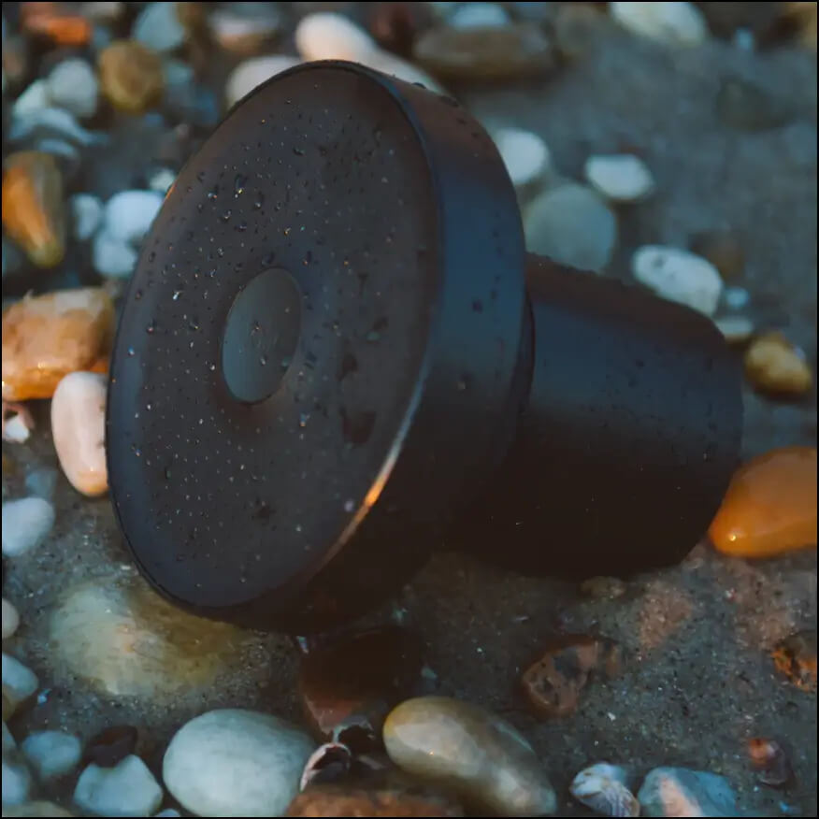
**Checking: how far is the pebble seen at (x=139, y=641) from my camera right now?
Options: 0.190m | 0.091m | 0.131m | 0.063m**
0.190m

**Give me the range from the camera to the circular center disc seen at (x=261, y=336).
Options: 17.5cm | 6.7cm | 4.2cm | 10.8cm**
17.5cm

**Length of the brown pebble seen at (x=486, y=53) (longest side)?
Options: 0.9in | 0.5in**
0.9in

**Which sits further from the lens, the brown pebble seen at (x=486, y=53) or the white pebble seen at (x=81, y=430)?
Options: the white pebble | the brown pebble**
the brown pebble

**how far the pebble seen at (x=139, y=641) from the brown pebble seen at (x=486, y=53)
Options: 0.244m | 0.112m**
0.112m

